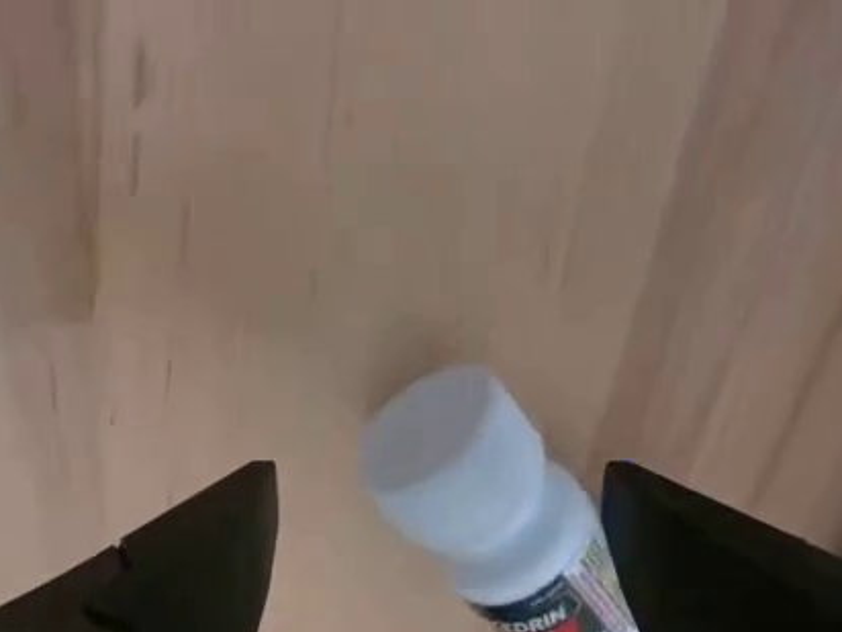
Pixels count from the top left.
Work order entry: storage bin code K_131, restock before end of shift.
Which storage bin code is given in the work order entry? K_131
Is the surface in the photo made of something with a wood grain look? Yes, it is.
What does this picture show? A white-capped bottle with a partly visible label lies on a wooden surface between two dark gripper fingers.
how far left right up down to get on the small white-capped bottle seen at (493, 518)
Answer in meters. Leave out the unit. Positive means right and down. [0.011, 0.015]
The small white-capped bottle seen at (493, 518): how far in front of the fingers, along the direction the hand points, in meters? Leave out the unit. 0.013
